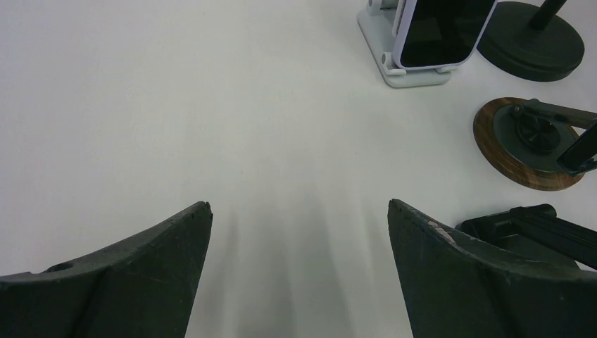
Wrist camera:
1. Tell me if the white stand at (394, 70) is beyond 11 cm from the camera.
yes
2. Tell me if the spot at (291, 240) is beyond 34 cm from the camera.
no
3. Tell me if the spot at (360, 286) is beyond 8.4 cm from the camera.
yes
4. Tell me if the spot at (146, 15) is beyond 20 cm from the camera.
yes
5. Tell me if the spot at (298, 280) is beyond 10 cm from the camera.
yes
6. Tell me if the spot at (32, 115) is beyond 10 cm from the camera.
yes
